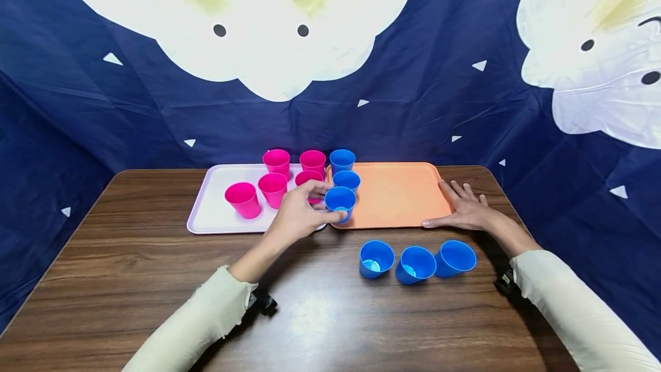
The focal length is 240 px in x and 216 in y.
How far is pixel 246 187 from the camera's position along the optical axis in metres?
0.504

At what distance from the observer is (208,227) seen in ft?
1.736

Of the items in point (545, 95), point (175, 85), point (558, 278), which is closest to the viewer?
point (558, 278)

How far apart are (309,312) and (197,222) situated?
31.7 centimetres

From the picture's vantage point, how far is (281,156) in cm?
57.0

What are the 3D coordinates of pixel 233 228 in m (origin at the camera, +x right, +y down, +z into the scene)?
(-0.236, 0.106, 0.541)

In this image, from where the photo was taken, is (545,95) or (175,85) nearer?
(175,85)

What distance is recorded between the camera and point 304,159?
57.0 centimetres

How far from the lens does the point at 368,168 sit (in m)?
0.683

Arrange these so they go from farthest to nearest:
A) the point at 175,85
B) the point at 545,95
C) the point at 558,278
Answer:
the point at 545,95 > the point at 175,85 > the point at 558,278

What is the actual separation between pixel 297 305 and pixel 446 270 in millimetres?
297

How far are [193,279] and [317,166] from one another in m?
0.350

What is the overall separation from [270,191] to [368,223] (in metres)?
0.233

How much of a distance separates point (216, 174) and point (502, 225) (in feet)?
2.160

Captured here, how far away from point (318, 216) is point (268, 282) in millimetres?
185

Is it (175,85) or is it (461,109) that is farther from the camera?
(461,109)

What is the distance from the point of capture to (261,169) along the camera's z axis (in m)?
0.676

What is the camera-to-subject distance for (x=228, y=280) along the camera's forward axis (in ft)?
1.122

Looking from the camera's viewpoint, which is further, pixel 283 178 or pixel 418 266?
pixel 283 178

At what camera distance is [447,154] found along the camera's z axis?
2.178 ft

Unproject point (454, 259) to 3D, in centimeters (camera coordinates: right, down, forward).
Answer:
(21.0, 14.9, 44.1)

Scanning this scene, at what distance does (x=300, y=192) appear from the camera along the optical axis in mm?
422

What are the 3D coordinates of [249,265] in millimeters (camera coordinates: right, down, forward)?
(-134, 132, 361)
